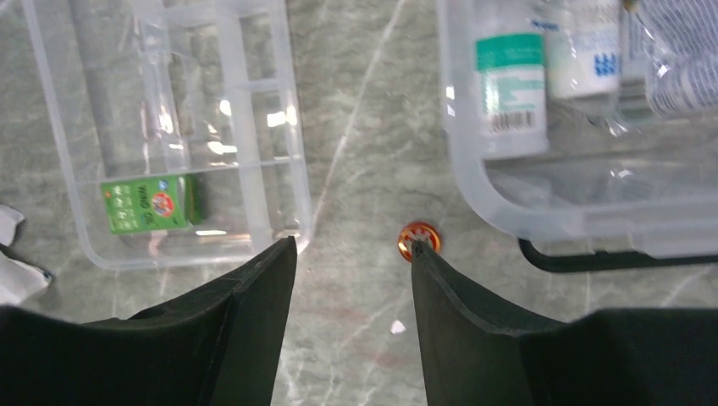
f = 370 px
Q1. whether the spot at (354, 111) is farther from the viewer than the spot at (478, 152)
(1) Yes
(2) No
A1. (1) Yes

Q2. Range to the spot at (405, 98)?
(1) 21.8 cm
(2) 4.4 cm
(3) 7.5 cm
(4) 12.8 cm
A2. (1) 21.8 cm

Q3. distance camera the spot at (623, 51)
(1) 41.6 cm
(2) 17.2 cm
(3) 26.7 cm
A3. (2) 17.2 cm

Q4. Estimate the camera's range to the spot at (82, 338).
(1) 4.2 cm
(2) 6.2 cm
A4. (1) 4.2 cm

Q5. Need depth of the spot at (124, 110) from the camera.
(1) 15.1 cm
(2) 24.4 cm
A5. (2) 24.4 cm

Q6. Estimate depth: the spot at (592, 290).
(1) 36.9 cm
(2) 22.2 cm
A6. (2) 22.2 cm

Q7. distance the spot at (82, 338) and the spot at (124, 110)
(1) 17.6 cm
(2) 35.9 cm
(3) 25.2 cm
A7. (3) 25.2 cm

